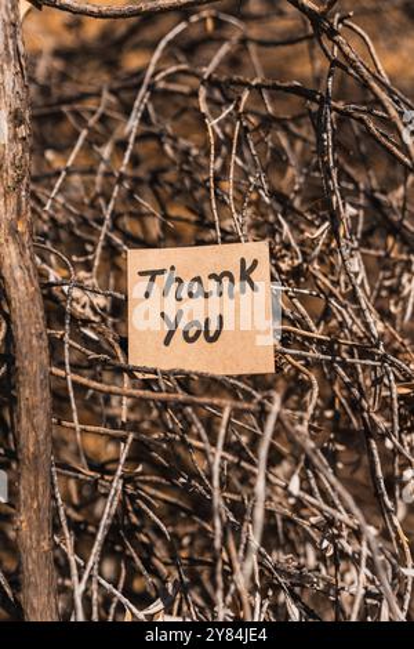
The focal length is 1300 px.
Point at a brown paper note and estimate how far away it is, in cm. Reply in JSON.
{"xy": [202, 308], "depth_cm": 94.9}
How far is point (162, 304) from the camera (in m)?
0.955
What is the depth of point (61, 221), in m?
1.216
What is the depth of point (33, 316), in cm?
89.5
